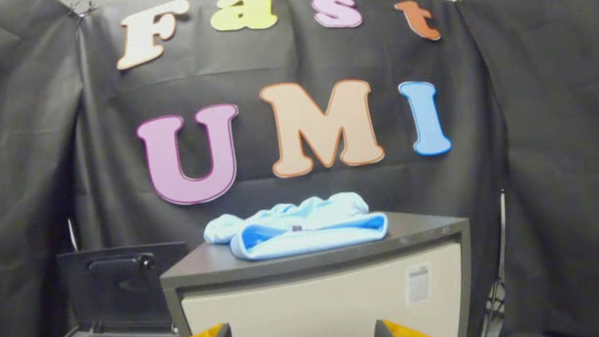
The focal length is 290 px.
- farther from camera: the flat black washing machine lid at pixel <121, 286> or the beige box-shaped cabinet at pixel <316, 319>?
= flat black washing machine lid
- In this picture, how far from the camera is the spot at pixel <513, 105>, in m? Just the number.
= 0.972
- Let me know the depth of the spot at pixel <297, 330>. (Unit: m) Just the number.
= 0.259
- At what distance from the camera does the spot at pixel <274, 286> appear, in m? Just the number.
= 0.263
- Judging from the image, how far is the beige box-shaped cabinet at pixel <316, 319> from the flat black washing machine lid at pixel <121, 286>, in m? Just the number.
= 0.501
- Guess how far the spot at pixel <350, 90> is from the lens. (Unit: m) Just the number.
= 0.906
- Camera-to-spot at pixel <507, 50> range, in m? Just the number.
= 0.956
- How far away does the spot at pixel <357, 52> sit from the point where this was shot, in m? Just the number.
= 0.946
